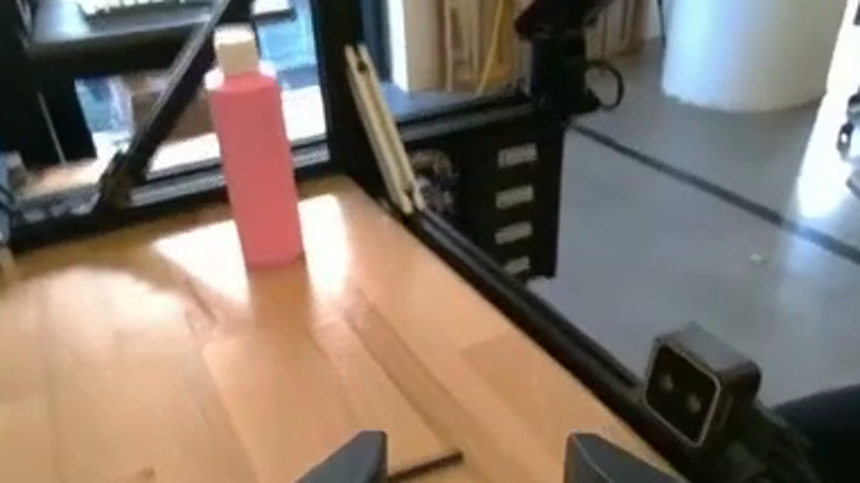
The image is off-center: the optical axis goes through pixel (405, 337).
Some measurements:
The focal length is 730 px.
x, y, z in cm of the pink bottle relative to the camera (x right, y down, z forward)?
(-10.6, -15.3, 48.5)
